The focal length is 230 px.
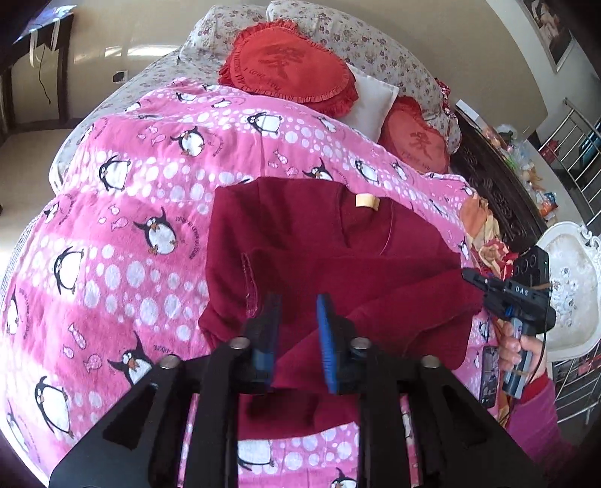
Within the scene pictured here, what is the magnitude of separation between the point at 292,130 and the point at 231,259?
22.2 cm

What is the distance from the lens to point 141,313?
168 mm

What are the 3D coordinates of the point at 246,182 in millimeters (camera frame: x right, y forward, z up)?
(-61, 268, 76)

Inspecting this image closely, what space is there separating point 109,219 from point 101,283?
0.07 m

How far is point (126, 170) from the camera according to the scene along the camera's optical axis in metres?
0.22

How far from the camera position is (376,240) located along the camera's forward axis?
32.0cm

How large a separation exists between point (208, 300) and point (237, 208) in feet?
0.32

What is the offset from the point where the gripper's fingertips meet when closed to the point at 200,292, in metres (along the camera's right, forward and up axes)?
(-0.094, 0.078, -0.011)

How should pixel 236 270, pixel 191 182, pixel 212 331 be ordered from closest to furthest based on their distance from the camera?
pixel 212 331 < pixel 236 270 < pixel 191 182

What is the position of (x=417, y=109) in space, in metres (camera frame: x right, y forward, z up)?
(0.543, 0.809, 0.611)

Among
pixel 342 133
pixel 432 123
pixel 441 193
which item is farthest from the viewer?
pixel 432 123

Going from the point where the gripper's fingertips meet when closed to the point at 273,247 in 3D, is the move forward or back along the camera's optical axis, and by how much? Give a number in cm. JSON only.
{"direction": "forward", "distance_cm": 10.7}

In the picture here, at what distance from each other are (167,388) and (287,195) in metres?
0.24

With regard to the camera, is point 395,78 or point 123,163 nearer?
point 123,163

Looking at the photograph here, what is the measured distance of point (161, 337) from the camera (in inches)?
6.67

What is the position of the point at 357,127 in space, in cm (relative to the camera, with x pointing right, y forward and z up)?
(20.0, 68.5, 39.5)

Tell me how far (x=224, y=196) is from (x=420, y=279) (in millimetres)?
283

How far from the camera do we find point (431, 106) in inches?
32.21

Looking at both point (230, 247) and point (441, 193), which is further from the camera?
point (441, 193)

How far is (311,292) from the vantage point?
0.788 ft

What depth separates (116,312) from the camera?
15.4cm

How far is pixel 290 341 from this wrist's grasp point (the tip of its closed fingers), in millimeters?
93

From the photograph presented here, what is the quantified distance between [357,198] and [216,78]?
0.61m

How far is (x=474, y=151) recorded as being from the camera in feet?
3.28

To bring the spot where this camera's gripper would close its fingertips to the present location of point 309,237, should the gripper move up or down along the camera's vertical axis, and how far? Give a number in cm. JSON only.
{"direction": "up", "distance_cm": 4.4}

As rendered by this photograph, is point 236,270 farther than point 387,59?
No

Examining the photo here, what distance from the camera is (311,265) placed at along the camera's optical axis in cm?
25.7
